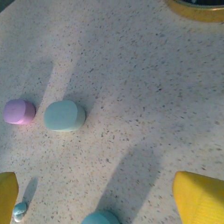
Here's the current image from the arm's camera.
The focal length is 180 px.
[INFO] alignment offset from the tool axis to the tiny pale grey-blue earbud at pixel [19, 210]: 11 centimetres to the left, 16 centimetres down.
[INFO] the tiny pale grey-blue earbud at pixel [19, 210] z-depth: 26 centimetres.
